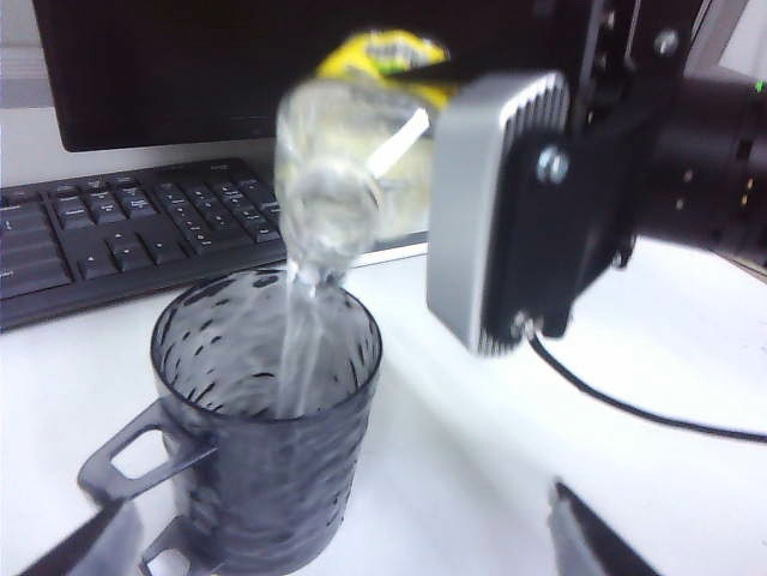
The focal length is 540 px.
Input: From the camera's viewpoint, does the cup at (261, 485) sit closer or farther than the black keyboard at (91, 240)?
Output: closer
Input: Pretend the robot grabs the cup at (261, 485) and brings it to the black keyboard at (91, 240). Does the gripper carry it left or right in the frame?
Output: left
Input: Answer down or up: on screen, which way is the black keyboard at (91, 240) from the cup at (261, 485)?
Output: up
